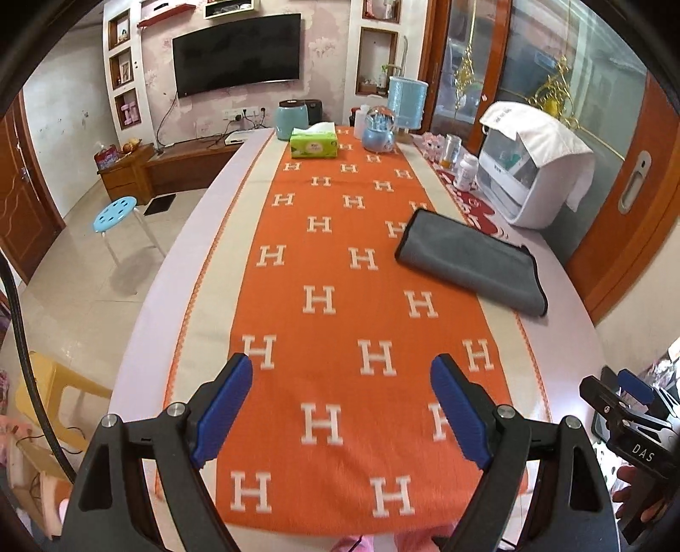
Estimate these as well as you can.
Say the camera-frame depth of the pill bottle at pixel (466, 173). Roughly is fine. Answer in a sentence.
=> I'd estimate 59 cm.
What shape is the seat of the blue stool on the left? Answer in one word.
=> Round
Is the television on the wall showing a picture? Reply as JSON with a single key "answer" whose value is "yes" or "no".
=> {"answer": "no"}
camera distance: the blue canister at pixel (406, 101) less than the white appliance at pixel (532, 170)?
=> no
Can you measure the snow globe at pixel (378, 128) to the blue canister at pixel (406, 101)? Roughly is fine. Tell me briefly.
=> About 18 cm.
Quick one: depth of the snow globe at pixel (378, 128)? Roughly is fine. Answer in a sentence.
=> I'd say 70 cm.
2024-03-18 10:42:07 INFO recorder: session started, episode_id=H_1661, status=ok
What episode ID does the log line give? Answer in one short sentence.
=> The episode ID is H_1661.
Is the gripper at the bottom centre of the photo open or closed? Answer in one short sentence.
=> The gripper is open.
